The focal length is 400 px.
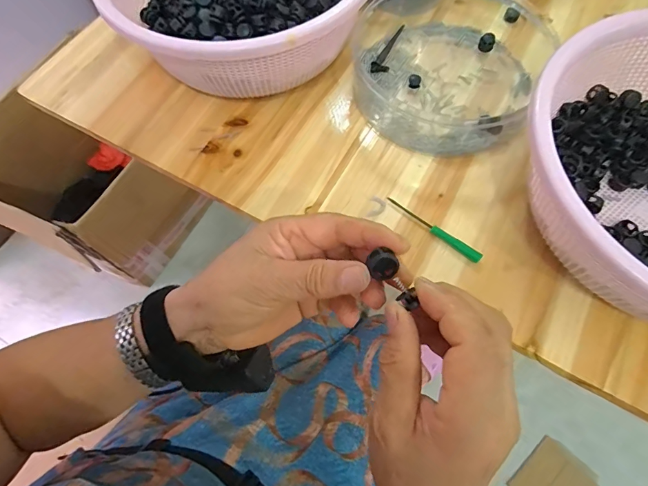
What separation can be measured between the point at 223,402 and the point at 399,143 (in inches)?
13.76

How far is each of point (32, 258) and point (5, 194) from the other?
0.856 ft

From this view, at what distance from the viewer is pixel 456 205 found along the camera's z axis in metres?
0.373

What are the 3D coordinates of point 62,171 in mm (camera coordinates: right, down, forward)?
(-766, -208, 1168)

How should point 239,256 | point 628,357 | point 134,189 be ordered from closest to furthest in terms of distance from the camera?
point 239,256 < point 628,357 < point 134,189

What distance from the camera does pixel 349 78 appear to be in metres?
0.444

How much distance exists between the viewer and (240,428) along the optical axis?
1.418ft

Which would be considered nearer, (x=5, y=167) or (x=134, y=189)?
(x=134, y=189)

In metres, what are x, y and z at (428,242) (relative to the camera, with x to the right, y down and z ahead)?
(0.095, -0.001, 0.359)

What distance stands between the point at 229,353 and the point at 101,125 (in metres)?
0.302

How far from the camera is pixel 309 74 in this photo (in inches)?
16.22

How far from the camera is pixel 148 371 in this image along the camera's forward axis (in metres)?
0.269

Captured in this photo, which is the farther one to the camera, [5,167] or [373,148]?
[5,167]

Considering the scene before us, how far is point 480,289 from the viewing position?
33.5 centimetres

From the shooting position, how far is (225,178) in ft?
1.292

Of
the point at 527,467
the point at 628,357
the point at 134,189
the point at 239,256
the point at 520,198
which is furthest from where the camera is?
the point at 527,467

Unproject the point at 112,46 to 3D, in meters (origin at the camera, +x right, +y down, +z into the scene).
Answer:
(-0.258, -0.239, 0.484)

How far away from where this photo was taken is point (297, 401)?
495 millimetres

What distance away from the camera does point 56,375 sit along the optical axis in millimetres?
280

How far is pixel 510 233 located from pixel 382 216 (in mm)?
117

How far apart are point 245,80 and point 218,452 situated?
0.366 meters

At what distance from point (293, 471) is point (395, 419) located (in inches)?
11.40

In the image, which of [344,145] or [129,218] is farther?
[129,218]
